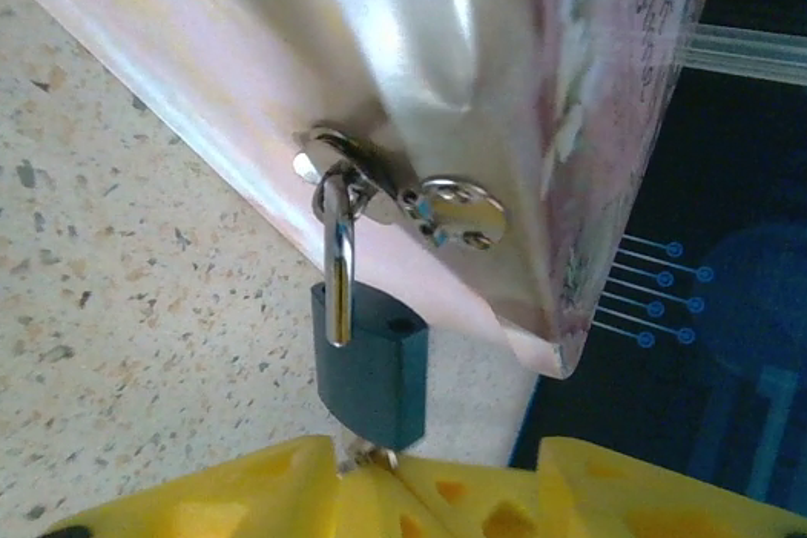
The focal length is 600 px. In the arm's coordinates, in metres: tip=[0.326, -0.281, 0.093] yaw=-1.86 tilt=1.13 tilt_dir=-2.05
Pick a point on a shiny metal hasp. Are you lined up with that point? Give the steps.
Shiny metal hasp: pixel (459, 207)
Going straight down, the gripper lands at: (80, 309)
Error right in the picture ≈ 0.025 m
Error up in the picture ≈ 0.031 m
Picture right, in the arm's axes = (cos(yaw), sin(yaw)) = (cos(-1.86), sin(-1.86)) = (-0.285, -0.958)
Picture up, in the arm's axes = (-sin(yaw), cos(yaw)) = (0.958, -0.285)
Move = error right × picture right + error up × picture up = 0.025 × (-0.285, -0.958) + 0.031 × (0.958, -0.285) = (0.023, -0.033) m
New position = tip + move = (0.326, -0.281) + (0.023, -0.033) = (0.349, -0.314) m
Distance to move = √(0.023² + (-0.033)²) = 0.040 m
Lined up (within 0.02 m)? 0.040 ≥ 0.02, so no
